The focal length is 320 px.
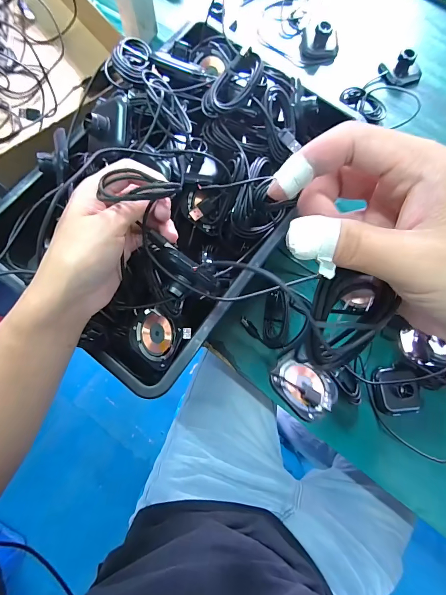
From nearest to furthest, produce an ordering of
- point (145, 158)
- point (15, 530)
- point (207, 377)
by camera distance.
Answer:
point (145, 158), point (207, 377), point (15, 530)

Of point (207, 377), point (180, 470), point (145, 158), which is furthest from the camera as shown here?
point (207, 377)

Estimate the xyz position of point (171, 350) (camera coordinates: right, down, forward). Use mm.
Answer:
(-53, 54, 328)

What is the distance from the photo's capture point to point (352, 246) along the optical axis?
0.134m

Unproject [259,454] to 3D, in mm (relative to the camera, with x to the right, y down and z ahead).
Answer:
(60, 257, 525)

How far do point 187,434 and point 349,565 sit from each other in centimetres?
29.8

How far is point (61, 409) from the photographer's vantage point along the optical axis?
1.092 m

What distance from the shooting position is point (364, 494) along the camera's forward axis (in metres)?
0.561

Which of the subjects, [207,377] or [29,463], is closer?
[207,377]

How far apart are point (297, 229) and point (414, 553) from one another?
64.3 centimetres

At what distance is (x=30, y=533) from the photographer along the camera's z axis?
98.4 cm

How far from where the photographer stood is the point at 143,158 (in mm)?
308

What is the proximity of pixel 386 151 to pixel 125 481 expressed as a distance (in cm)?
123.8

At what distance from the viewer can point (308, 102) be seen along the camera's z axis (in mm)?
375

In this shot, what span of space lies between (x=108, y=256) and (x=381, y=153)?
18.1 centimetres

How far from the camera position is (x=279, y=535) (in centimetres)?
44.5

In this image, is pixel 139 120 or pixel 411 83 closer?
pixel 139 120

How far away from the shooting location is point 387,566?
1.625 feet

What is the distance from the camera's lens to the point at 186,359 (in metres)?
0.324

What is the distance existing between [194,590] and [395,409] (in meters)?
0.293

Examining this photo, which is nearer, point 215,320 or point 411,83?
point 215,320

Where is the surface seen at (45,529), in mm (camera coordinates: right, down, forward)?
(-549, 718, 998)

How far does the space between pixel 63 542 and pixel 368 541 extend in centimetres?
95.6
